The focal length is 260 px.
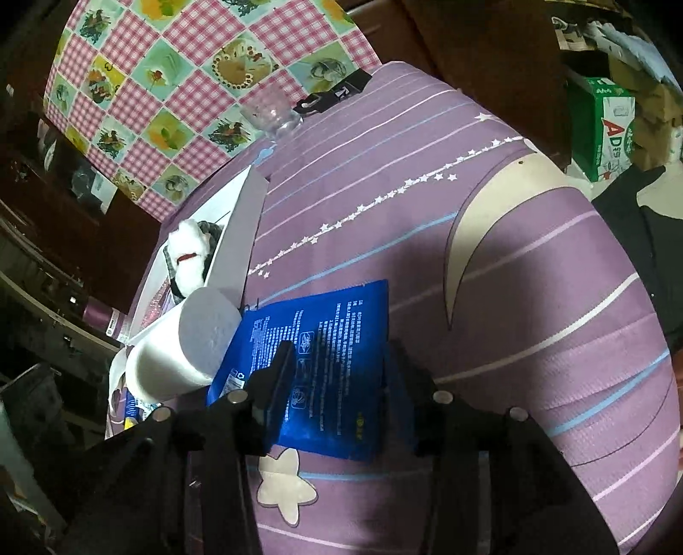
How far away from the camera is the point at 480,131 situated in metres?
0.165

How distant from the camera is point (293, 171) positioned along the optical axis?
1.011ft

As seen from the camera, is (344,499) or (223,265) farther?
(223,265)

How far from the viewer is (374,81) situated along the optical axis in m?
0.346

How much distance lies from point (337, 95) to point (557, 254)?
411mm

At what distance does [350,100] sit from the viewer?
1.141 feet

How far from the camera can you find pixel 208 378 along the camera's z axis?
0.155 m

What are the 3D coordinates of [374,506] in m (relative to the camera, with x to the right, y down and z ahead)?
(0.017, 0.106, 0.089)

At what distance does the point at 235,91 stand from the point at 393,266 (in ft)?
1.725

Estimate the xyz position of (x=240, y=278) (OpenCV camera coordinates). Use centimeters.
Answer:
(-9.1, -0.3, 23.5)

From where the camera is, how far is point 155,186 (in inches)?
23.00

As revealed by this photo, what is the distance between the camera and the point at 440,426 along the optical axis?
0.067m

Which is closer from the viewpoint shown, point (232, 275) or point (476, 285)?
point (476, 285)

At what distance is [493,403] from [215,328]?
184mm

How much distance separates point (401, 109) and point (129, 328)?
0.570 m

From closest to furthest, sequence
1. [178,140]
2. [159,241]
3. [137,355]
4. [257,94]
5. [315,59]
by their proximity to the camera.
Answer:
[137,355] < [315,59] < [257,94] < [178,140] < [159,241]

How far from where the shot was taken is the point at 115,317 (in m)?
0.362
